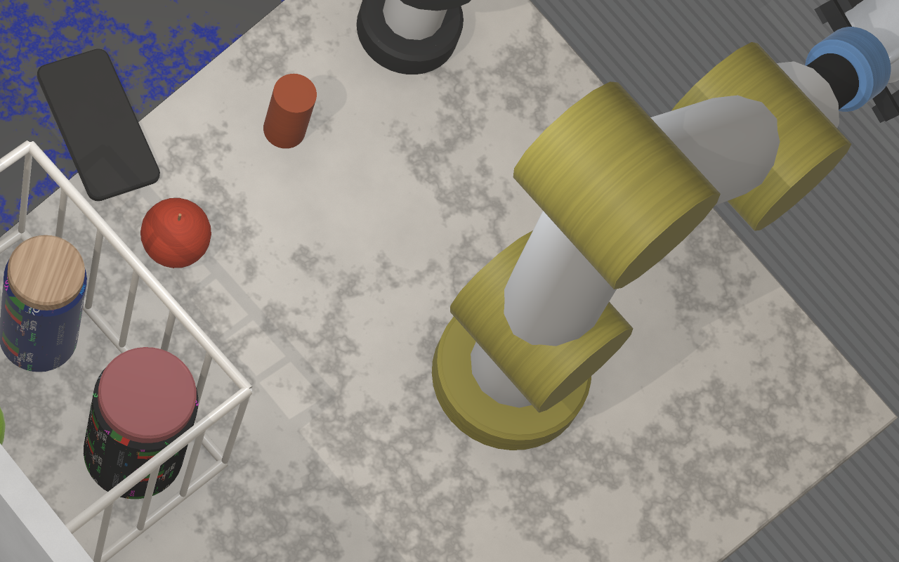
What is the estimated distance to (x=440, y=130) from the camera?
2467 millimetres

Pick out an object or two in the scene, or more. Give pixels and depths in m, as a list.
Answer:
- cylinder [289,110]: 2.361 m

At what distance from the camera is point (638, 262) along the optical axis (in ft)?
6.467

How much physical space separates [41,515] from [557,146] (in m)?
0.523

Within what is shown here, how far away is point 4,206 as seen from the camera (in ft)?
7.713

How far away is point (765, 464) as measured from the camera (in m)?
2.394

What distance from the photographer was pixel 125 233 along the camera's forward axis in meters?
2.364

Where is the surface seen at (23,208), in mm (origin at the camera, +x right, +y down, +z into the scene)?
(-373, -63, 2287)

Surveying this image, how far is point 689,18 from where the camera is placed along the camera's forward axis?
354.9 centimetres

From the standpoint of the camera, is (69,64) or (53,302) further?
(69,64)

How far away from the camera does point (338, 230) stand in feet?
7.892

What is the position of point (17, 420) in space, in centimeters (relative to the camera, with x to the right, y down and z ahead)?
(-37.6, 12.1, 227.6)

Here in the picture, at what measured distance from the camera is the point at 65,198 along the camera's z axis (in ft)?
7.179

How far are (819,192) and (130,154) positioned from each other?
134.7 centimetres

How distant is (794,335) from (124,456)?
26.16 inches

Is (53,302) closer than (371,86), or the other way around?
(53,302)

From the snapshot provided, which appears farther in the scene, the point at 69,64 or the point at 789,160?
the point at 69,64

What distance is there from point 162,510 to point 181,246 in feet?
0.775
